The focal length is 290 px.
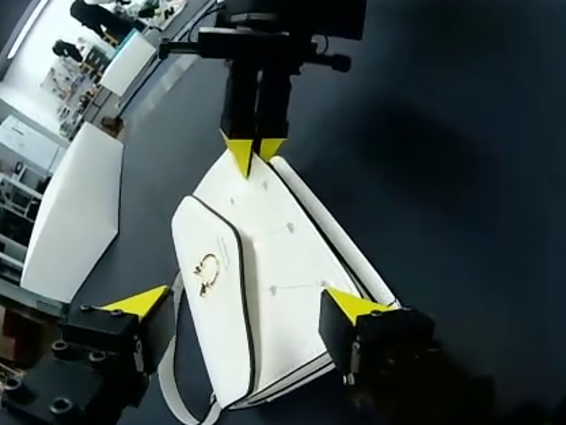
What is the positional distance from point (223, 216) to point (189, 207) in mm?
55

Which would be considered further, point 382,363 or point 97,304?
point 97,304

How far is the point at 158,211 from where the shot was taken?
435mm

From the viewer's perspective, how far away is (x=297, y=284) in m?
0.168

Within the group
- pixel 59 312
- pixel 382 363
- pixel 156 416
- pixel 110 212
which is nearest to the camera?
pixel 382 363

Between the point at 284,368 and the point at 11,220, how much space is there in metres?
4.152

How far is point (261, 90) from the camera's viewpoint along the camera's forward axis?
0.202 meters

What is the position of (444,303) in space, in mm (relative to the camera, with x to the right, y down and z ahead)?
(107, 60, 160)

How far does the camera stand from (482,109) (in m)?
0.185

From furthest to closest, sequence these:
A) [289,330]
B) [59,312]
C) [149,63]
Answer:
[59,312] → [149,63] → [289,330]

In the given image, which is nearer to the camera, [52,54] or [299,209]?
[299,209]

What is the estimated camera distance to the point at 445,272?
16.8 cm

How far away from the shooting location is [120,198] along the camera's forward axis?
1.910 feet

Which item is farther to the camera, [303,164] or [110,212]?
[110,212]

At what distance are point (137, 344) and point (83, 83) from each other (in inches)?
227.85

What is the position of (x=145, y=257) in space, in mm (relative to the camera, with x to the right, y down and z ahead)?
(-206, 71, 399)

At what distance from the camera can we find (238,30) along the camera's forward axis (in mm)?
160

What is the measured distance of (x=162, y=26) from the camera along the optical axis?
150.2 centimetres

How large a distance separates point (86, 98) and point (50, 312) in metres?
3.775

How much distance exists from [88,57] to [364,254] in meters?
5.694

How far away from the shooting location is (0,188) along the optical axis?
2.547m

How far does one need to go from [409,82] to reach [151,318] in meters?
0.281

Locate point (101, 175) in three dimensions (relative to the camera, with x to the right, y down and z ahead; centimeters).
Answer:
(-42.4, -8.2, 57.3)
